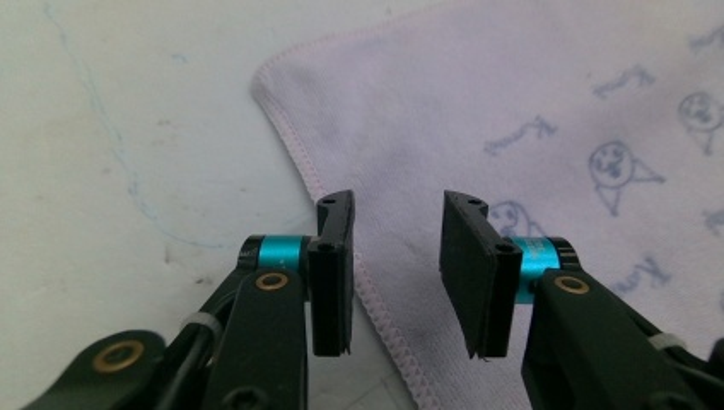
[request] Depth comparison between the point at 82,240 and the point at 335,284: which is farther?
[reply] point at 82,240
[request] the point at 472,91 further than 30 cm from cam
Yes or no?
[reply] No.
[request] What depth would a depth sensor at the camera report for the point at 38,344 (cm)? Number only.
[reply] 10.3
